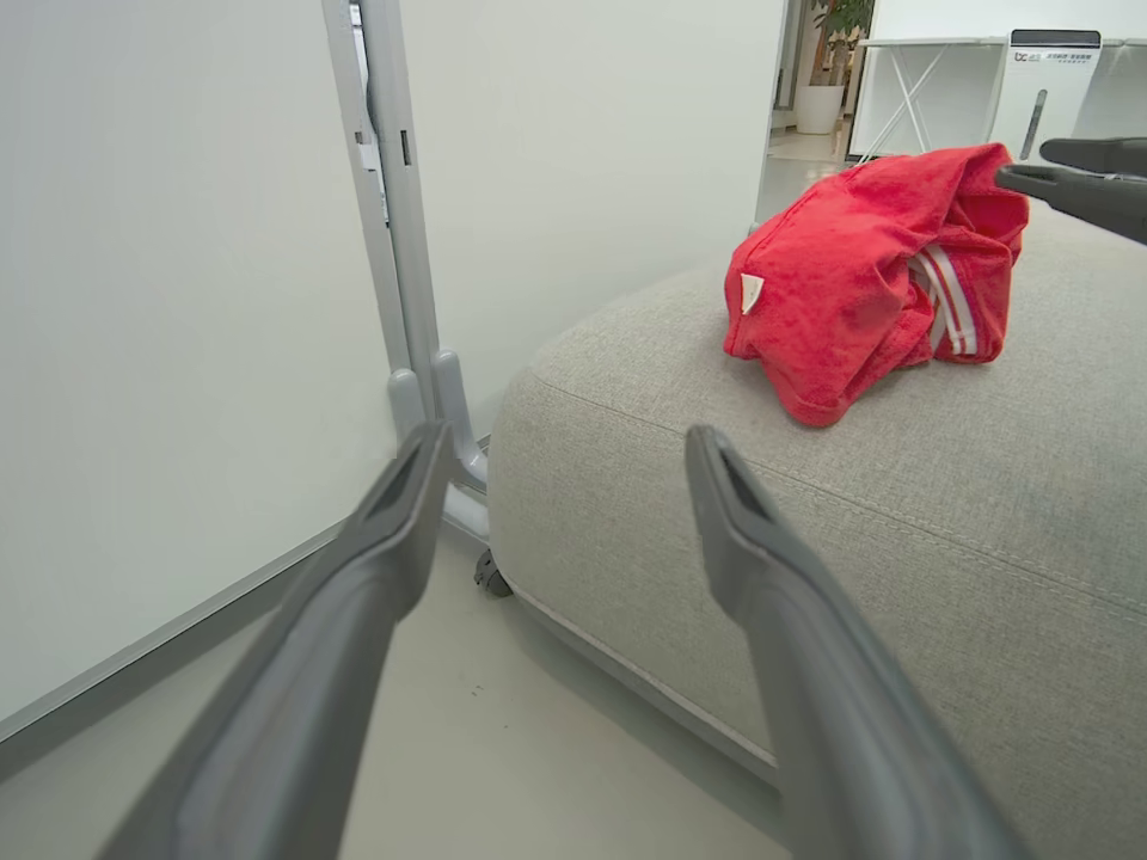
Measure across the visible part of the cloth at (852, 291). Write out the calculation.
Actual size ≈ 20.4 cm
Opposite edges: (724, 342), (1026, 222)
Size in the image = sqrt((1026 - 724)^2 + (342 - 222)^2) = 325 px
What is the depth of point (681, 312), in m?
0.513
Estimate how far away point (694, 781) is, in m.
0.508
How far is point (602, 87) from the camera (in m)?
0.823
